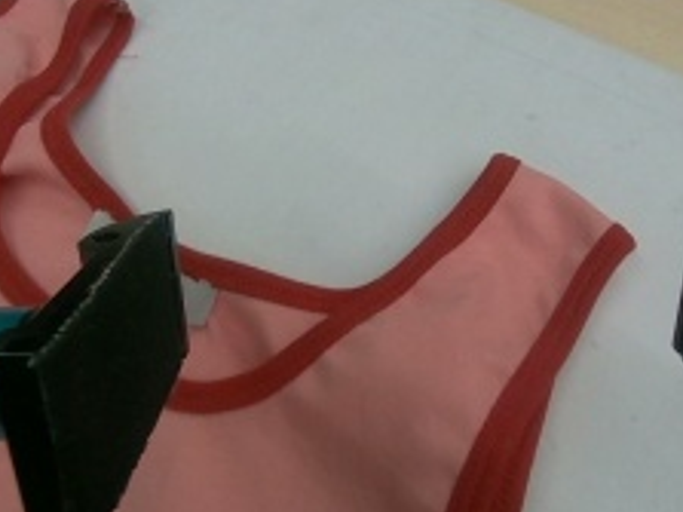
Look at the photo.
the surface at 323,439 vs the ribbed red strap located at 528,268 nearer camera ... The surface at 323,439.
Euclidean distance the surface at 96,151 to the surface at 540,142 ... 162 millimeters.
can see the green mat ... No.
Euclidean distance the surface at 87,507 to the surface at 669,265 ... 189 millimeters.
